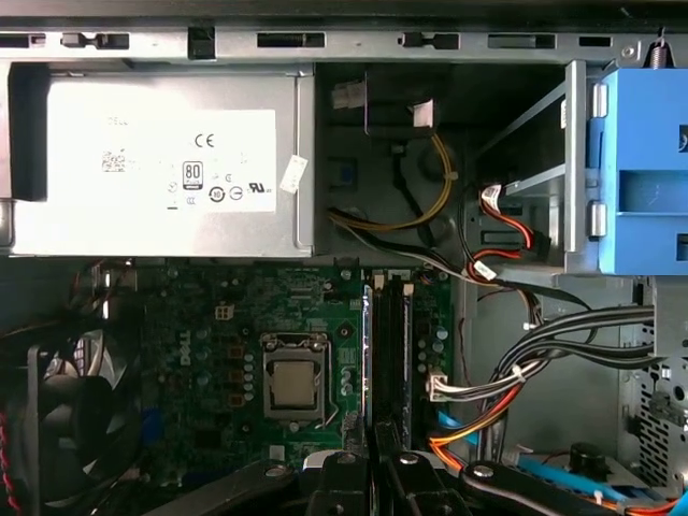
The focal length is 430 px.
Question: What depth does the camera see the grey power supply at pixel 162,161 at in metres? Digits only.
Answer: 0.179

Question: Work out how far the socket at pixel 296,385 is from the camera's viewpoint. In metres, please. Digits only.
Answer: 0.317

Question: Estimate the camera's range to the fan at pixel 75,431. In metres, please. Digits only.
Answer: 0.212

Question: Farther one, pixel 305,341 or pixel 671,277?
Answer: pixel 305,341

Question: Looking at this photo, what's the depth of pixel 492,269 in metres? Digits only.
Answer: 0.252

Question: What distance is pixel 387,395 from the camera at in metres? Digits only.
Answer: 0.312

